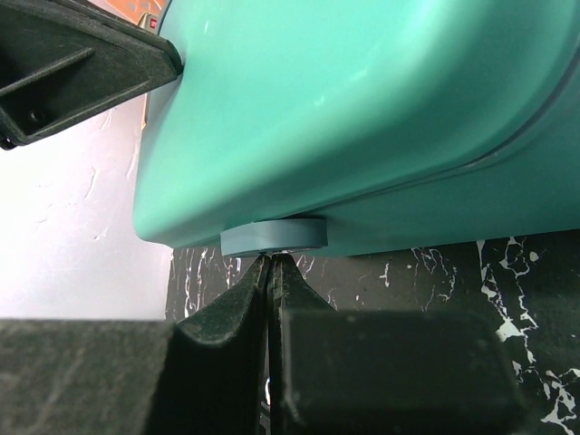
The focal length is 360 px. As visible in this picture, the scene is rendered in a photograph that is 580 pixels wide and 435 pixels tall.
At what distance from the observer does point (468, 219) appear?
14.5 cm

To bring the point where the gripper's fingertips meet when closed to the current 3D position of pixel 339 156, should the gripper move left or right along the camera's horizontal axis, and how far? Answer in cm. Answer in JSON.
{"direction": "right", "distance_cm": 2.0}

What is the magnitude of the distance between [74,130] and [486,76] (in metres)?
0.693

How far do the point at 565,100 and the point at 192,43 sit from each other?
0.479ft

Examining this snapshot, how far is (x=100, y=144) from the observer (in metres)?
0.629

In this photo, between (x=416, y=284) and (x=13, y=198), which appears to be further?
(x=13, y=198)

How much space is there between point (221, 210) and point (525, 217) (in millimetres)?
119

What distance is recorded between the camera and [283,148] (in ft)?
0.298

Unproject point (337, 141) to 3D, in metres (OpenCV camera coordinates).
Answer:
(0.011, -0.018, 0.080)

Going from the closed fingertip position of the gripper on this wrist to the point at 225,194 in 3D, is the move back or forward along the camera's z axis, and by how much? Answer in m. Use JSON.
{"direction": "back", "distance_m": 0.031}

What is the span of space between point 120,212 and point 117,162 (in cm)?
9.1

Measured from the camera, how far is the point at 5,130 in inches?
6.53

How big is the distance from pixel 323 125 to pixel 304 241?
6.0 cm

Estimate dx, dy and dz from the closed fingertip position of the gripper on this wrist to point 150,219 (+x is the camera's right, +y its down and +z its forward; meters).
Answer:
(-0.061, -0.017, 0.027)

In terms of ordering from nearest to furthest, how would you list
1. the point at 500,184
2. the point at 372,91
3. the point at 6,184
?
the point at 372,91 → the point at 500,184 → the point at 6,184

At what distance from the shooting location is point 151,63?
0.519 ft

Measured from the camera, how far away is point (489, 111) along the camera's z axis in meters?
0.069

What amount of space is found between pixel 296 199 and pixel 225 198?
0.025 meters

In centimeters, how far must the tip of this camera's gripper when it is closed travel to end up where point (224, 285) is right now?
32.0

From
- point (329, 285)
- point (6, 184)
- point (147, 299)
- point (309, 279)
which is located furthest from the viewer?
point (147, 299)

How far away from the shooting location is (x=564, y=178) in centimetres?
10.4

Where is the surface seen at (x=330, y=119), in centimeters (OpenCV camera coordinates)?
(0.9, -2.2, 7.8)

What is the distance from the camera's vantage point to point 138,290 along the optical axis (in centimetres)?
65.2

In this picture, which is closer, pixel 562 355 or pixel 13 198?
pixel 562 355

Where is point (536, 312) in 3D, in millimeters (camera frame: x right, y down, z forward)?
(116, 43, 166)

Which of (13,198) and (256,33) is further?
(13,198)

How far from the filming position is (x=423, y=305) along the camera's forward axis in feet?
0.708
